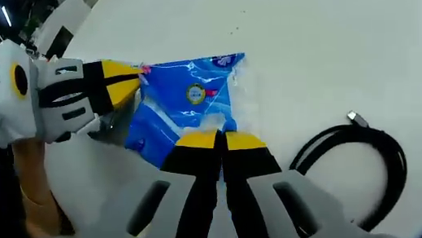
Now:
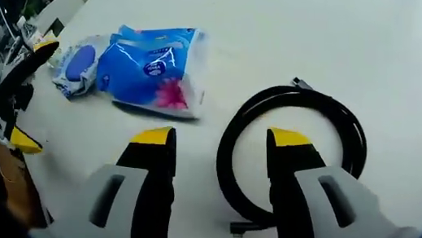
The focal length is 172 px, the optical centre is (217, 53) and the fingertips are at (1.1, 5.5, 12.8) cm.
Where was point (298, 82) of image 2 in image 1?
[354, 117]
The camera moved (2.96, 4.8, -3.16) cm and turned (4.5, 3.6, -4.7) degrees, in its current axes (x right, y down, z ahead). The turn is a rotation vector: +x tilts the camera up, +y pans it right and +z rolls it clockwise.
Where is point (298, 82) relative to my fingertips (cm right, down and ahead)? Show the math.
In image 1: (354, 117)
Lens distortion: too large to triangulate
Depth ≈ 15.3 cm
Right of the camera ≈ 8.0 cm
Down from the camera ≈ 2.9 cm
Offset = (right, down, depth) − fingertips = (8.0, 2.9, 15.3) − (1.1, 5.5, 12.8) = (6.9, -2.6, 2.5) cm
Between the fingers? no
